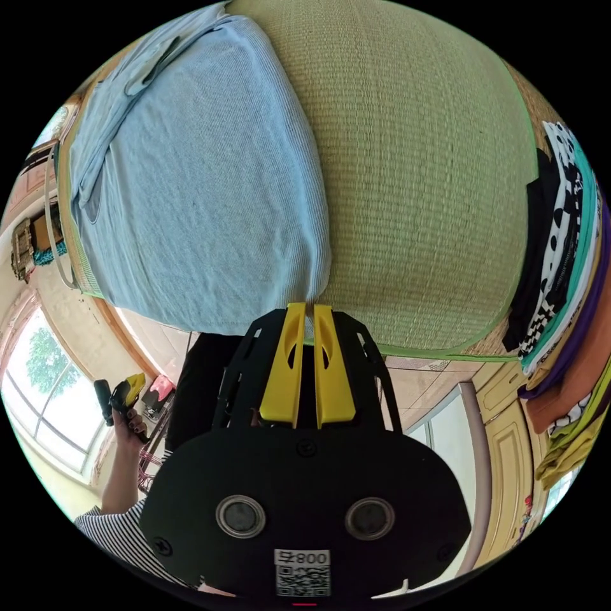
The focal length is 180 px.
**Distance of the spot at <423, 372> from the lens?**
1095 mm

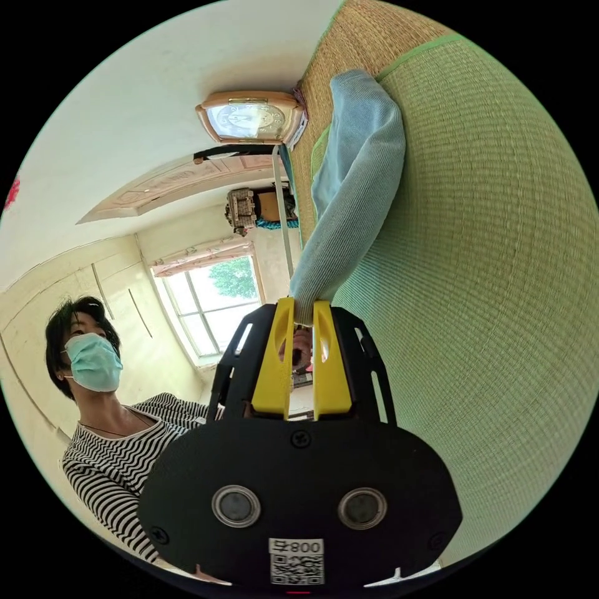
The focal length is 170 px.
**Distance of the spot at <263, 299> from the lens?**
3240 mm

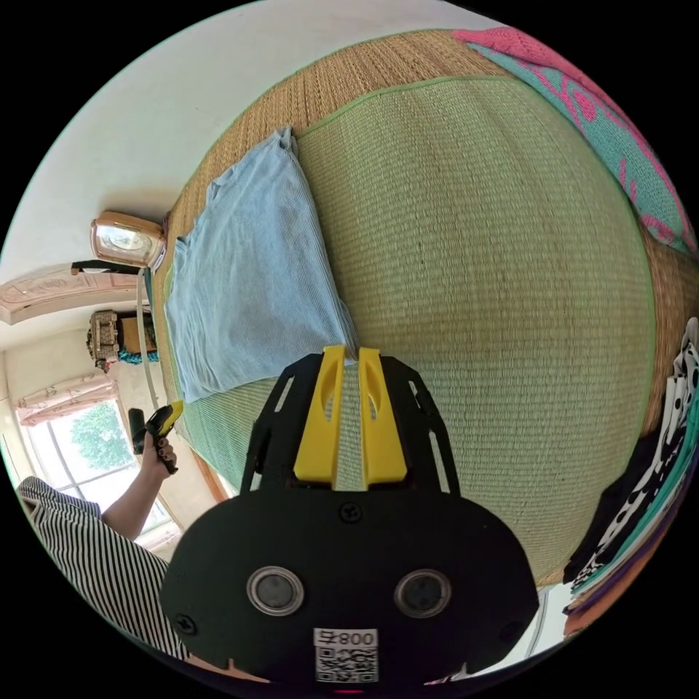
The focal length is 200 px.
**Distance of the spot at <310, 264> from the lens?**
200 mm

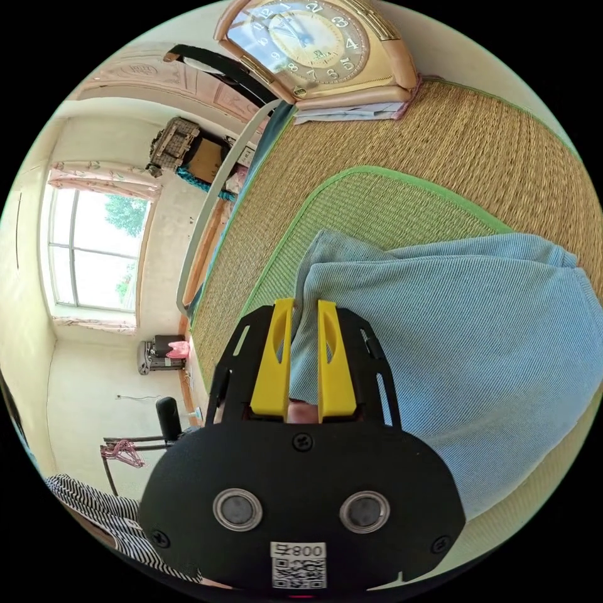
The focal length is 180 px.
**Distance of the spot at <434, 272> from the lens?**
130 mm

